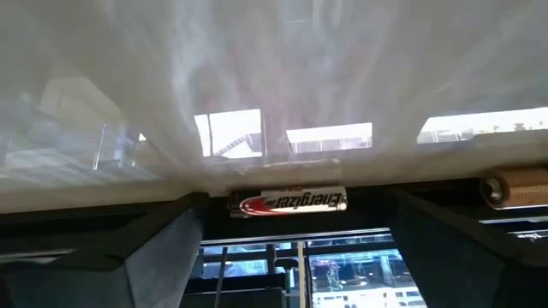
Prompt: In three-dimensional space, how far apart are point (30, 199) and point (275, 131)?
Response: I get 10.5 cm.

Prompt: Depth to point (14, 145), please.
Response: I'd estimate 7.4 cm.

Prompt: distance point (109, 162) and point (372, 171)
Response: Around 8.5 cm, point to point.

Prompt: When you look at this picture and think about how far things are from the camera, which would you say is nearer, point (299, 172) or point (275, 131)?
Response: Point (275, 131) is closer.

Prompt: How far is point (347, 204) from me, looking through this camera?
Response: Depth: 11.0 cm.

